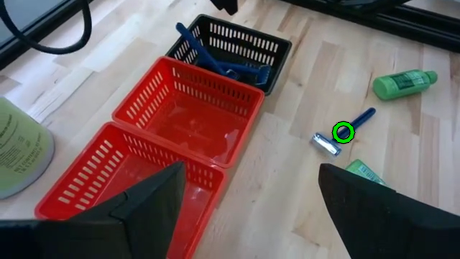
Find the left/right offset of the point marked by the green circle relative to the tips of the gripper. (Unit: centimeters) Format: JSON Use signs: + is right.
{"right_cm": 14.5}
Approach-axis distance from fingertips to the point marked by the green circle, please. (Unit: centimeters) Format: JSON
{"result_cm": 20.8}
